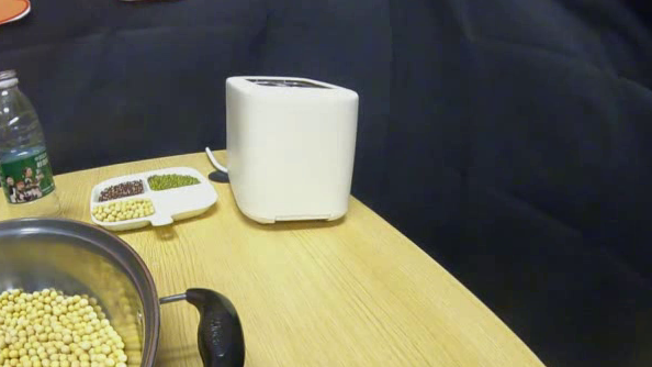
* **the point at (x=437, y=73) distance from viewpoint:** 65.7 cm
* **the point at (x=453, y=193) range from camera:** 70.8 cm
* **the point at (x=429, y=335) depth (from camera):** 23.1 cm
* **distance from the point at (x=49, y=337) to the point at (x=104, y=43):** 57.5 cm
* **the point at (x=9, y=98) depth estimate:** 22.5 cm
* **nearer to lens (the point at (x=49, y=337) / the point at (x=104, y=43)):** the point at (x=49, y=337)
